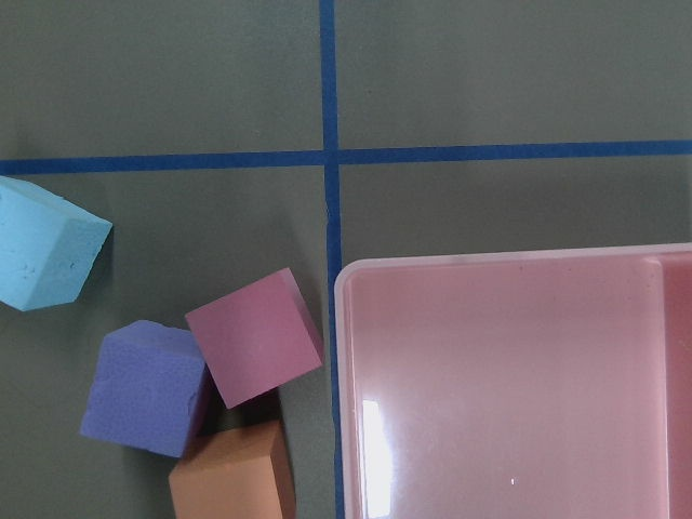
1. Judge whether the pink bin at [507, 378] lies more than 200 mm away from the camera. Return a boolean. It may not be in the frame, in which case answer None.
true
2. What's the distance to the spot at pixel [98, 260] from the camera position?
339 mm
